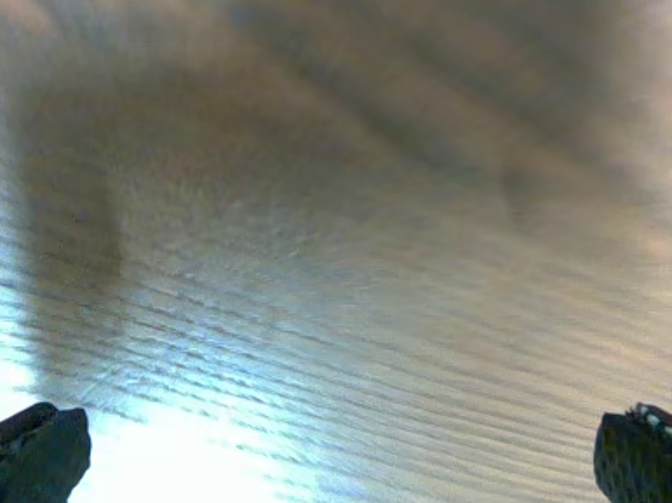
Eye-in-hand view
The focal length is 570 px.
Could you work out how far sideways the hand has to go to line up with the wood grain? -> 0.002 m to the right
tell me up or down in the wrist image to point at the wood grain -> up
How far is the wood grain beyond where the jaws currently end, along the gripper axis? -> 0.049 m
